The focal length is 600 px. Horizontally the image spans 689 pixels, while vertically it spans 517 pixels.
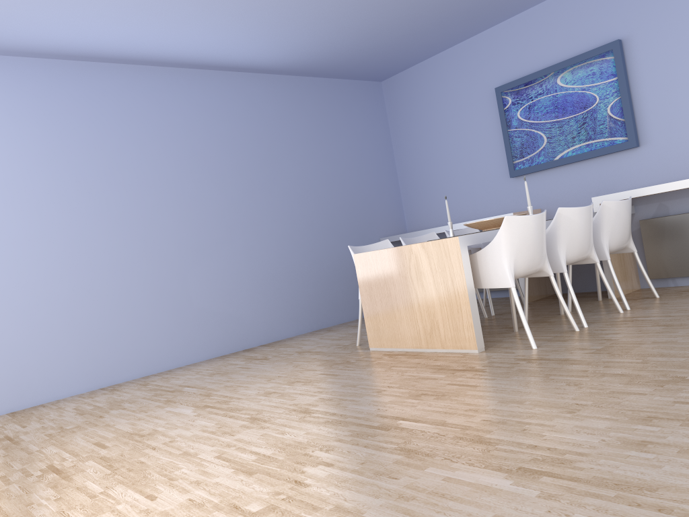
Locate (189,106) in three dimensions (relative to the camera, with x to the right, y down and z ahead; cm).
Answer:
(-145, -142, 556)

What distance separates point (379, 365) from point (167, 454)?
5.02 feet

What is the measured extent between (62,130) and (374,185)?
3.37 m

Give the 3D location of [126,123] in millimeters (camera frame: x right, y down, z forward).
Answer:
(-1887, -1170, 5173)

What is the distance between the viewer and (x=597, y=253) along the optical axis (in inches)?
171

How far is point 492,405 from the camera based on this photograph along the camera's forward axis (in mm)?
2497

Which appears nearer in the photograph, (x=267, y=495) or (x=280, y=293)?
(x=267, y=495)

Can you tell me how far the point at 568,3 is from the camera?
208 inches

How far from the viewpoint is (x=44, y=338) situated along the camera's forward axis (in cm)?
460

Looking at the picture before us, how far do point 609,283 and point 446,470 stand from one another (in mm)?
3544

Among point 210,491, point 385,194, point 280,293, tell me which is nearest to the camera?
point 210,491

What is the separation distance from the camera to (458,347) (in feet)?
12.3

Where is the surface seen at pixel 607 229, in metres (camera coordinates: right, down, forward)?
(1.91, -0.21, 4.32)

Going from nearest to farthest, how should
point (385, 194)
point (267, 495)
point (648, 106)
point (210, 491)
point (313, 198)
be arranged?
point (267, 495) < point (210, 491) < point (648, 106) < point (313, 198) < point (385, 194)

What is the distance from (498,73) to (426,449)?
4.74m

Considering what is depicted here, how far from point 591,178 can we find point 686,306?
1.73 m

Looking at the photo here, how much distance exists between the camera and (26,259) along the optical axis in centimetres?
458

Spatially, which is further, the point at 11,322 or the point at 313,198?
the point at 313,198

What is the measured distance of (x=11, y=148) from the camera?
4.59m

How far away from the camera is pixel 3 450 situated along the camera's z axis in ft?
10.6

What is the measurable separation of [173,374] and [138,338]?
18.2 inches

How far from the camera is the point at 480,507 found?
5.25ft

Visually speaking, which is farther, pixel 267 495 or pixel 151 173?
pixel 151 173
